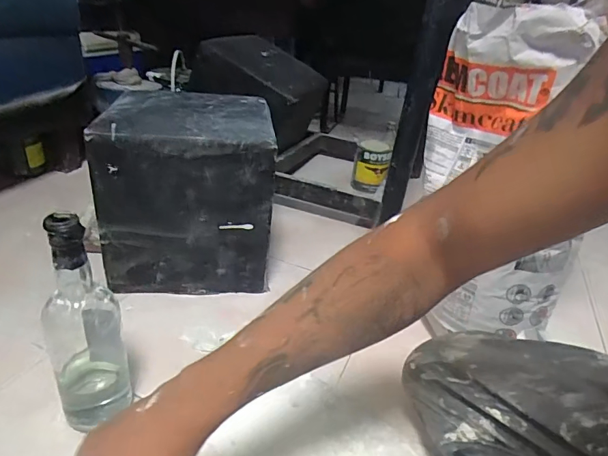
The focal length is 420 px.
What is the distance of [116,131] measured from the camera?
2.000 ft

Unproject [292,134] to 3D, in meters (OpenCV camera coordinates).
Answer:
(-0.036, -0.289, 1.300)

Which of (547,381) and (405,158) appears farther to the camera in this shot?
(405,158)

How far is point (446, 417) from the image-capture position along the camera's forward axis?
477 mm

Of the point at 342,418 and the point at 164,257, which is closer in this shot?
the point at 342,418

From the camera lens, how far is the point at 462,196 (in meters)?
0.307

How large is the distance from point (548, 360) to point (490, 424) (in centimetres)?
10.0

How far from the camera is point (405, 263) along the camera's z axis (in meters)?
0.330

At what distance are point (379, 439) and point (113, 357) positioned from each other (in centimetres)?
35.2

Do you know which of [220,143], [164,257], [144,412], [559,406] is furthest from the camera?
[164,257]

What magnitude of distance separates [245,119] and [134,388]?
0.452m

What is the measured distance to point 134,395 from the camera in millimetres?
578

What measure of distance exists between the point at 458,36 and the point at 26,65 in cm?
110.3

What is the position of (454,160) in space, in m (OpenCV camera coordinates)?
(0.228, -0.102, 0.636)

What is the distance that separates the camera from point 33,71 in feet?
3.705

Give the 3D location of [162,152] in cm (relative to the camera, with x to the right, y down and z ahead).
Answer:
(-21.2, -11.3, 62.7)

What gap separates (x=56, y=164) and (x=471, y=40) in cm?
111.4

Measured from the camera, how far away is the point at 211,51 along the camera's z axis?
1070 mm

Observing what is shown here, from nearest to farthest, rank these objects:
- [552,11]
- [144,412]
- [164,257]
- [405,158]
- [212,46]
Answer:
[144,412]
[552,11]
[164,257]
[405,158]
[212,46]

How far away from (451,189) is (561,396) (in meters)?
0.225

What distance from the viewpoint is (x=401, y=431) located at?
1.810 feet

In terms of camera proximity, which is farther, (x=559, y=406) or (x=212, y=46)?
(x=212, y=46)

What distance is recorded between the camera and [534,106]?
557mm
